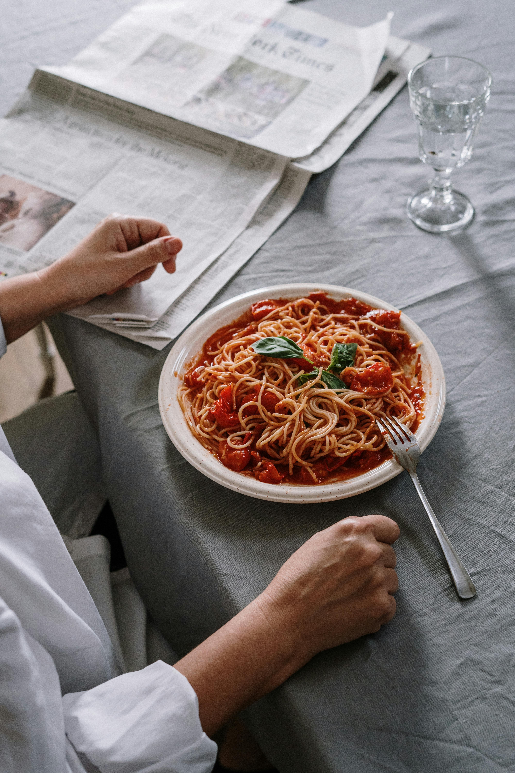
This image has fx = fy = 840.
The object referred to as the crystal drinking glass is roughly 7.3 inches long.
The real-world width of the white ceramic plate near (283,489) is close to 9.7 inches.
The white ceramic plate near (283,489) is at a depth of 26.5 inches.
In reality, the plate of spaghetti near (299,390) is 9.8 inches wide.
